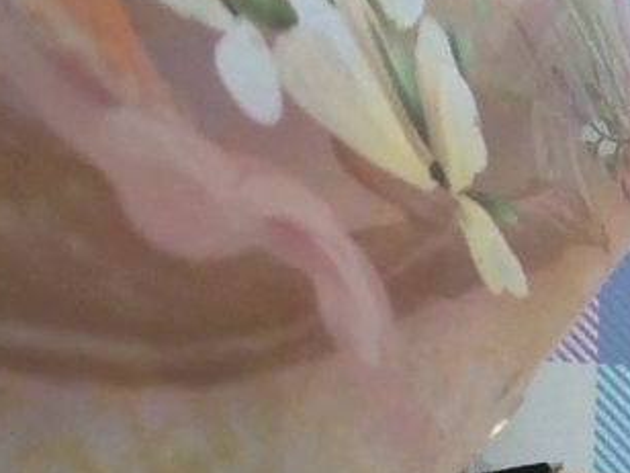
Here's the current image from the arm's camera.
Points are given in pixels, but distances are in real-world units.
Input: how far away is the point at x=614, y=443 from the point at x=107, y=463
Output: It's about 648 mm.
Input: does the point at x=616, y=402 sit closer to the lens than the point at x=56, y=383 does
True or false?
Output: false
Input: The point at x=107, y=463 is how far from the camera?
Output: Close to 51 mm.
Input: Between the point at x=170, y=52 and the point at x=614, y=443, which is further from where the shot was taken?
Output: The point at x=614, y=443 is the more distant one.
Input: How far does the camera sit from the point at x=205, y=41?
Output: The camera is 65 mm from the point at x=205, y=41.
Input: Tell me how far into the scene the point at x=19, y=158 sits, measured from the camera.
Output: The camera is 51 mm from the point at x=19, y=158.
